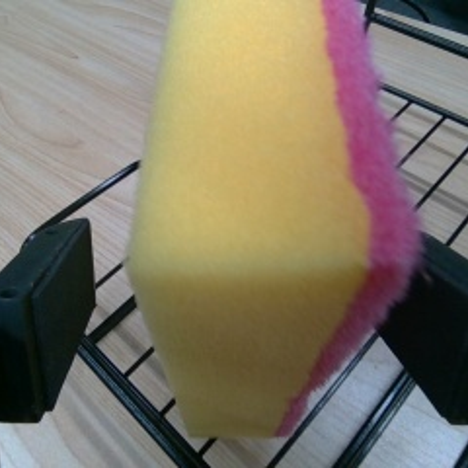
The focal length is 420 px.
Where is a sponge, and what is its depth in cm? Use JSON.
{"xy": [273, 242], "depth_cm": 4.2}
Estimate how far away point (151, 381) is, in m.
0.176
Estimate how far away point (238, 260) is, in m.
0.042
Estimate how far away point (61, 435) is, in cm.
16.7
